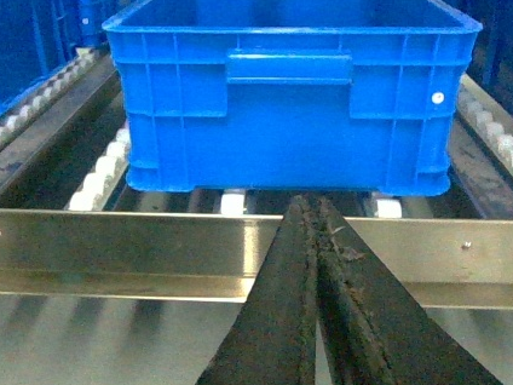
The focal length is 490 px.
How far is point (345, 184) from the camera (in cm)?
46.4
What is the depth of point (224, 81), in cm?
41.5
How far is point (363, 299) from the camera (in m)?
0.070
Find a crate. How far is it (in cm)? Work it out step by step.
Position in the image: (269, 76)
Edges: (122, 75), (459, 80)
Span in the image = √((459 − 122)² + (80 − 75)²) = 337 px
True span ≈ 29.0 cm
Distance from the camera = focal length × true span ÷ span in the image = 490 × 29.0 ÷ 337 = 42.2 cm
